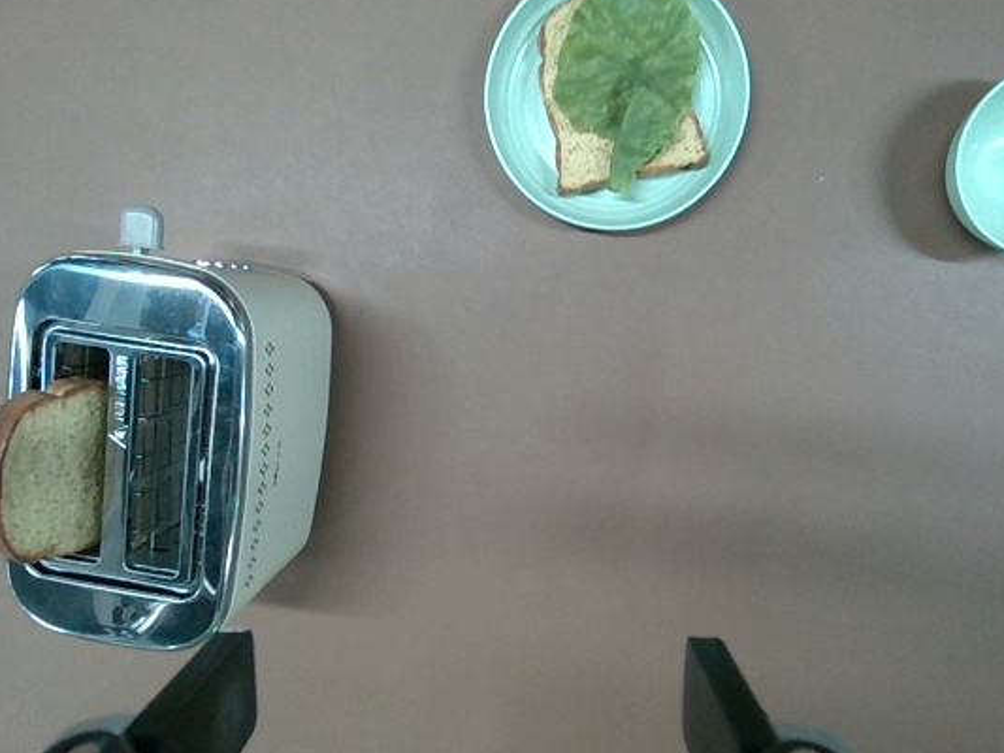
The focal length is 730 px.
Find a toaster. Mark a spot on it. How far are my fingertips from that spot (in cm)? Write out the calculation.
Where the fingertips would meet: at (470, 677), depth ≈ 16.4 cm
Toaster: at (211, 351), depth ≈ 43.9 cm
Ahead = object depth - fingertip depth = 43.9 - 16.4 = 27.5 cm
Right of the fingertips ≈ -17.3 cm
Down from the fingertips ≈ -9.3 cm
Distance = √(ahead² + right² + down²) = √(27.5² + (-17.3)² + (-9.3)²) = 33.8 cm
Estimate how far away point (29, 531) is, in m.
0.428
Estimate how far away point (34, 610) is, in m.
0.472
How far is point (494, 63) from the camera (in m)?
0.552
